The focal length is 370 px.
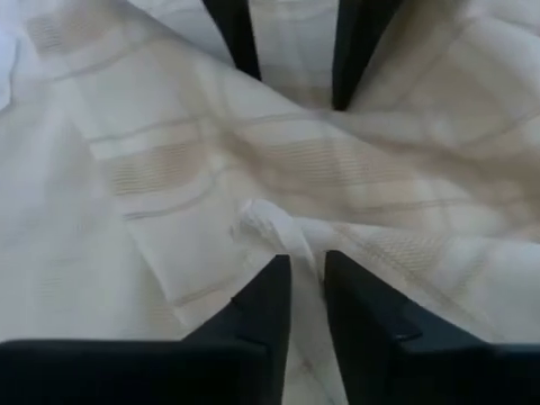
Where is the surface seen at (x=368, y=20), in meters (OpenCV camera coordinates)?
(0.039, -0.071, 0.142)

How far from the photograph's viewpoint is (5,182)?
6.73 inches

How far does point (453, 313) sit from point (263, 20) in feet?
0.582

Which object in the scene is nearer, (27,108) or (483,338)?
(483,338)

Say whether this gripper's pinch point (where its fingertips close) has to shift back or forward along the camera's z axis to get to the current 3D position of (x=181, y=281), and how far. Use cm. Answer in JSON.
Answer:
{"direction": "forward", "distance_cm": 3.5}

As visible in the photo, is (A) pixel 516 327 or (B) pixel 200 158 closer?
(A) pixel 516 327

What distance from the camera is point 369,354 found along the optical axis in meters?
0.071

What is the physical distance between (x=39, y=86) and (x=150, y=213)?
98 mm

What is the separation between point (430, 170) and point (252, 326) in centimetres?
11.2

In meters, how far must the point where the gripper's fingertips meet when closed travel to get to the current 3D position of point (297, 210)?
0.045

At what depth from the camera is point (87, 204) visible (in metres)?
0.164

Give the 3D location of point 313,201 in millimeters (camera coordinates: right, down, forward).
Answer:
(18, 0, 149)

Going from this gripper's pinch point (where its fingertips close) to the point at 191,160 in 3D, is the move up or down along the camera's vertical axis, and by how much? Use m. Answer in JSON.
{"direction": "up", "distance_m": 0.039}

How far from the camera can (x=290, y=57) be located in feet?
0.635

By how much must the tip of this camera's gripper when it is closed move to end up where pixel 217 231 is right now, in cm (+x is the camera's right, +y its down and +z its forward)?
(-3.4, -0.8, 4.2)

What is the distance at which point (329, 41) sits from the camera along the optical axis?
0.631 ft

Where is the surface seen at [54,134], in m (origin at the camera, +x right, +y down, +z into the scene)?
(-0.104, -0.033, 0.177)

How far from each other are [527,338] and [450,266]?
0.037m

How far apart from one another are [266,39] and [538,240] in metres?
0.161

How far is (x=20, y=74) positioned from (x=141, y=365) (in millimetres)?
213

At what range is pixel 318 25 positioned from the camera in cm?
19.8

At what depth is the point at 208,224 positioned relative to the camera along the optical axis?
152 millimetres

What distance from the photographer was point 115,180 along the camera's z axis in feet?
0.525

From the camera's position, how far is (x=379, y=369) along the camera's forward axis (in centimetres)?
6.6

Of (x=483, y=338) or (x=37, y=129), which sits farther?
(x=37, y=129)
